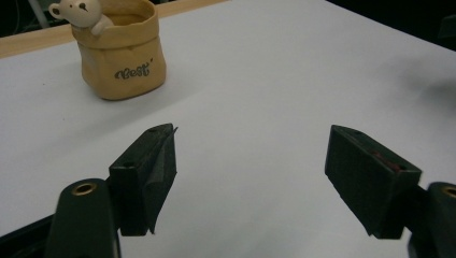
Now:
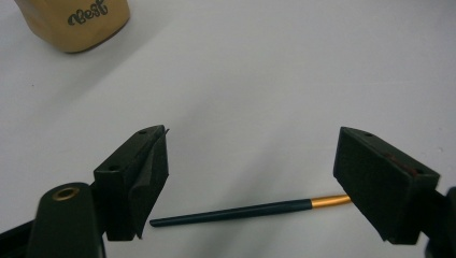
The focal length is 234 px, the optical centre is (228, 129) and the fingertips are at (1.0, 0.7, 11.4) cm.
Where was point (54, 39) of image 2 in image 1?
[97, 85]
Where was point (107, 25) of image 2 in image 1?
[144, 84]
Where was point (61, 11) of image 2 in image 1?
[113, 66]
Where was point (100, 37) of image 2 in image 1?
[135, 92]
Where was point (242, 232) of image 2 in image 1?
out of view
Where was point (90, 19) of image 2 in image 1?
[133, 77]
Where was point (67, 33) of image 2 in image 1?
[110, 84]
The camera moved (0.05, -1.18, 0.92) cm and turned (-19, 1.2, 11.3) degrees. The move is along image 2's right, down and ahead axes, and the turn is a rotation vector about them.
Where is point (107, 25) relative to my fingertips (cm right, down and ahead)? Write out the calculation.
Same point in image 1: (144, 84)
Lens distortion: small
Corrected for the turn = (144, 84) rotated by (19, -1.2, -11.3) degrees = (112, 16)
Shift in y = 16 - 25 = -9 px, too small to triangulate
Depth by eye ≈ 20.7 cm
Right of the camera = (x - centre x) · depth / focal length = (107 - 228) · 20.7 / 234 = -10.7 cm
Down from the camera = (y - centre y) · depth / focal length = (25 - 129) · 20.7 / 234 = -9.2 cm
From the fingertips = (right, down, depth) - fingertips = (-10.7, -9.2, 20.7) - (1.0, 0.7, 11.4) = (-11.7, -9.9, 9.3) cm
If I closed now, would that point be between the fingertips? no
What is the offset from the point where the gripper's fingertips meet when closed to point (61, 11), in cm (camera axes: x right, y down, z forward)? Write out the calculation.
Same point in image 1: (113, 66)
Lens distortion: small, but the point shifts too little to triangulate reliably
Depth by eye ≈ 17.7 cm
Right of the camera = (x - centre x) · depth / focal length = (61 - 228) · 17.7 / 234 = -12.6 cm
Down from the camera = (y - centre y) · depth / focal length = (11 - 129) · 17.7 / 234 = -8.9 cm
From the fingertips = (right, down, depth) - fingertips = (-12.6, -8.9, 17.7) - (1.0, 0.7, 11.4) = (-13.6, -9.6, 6.3) cm
If I closed now, would that point be between the fingertips? no
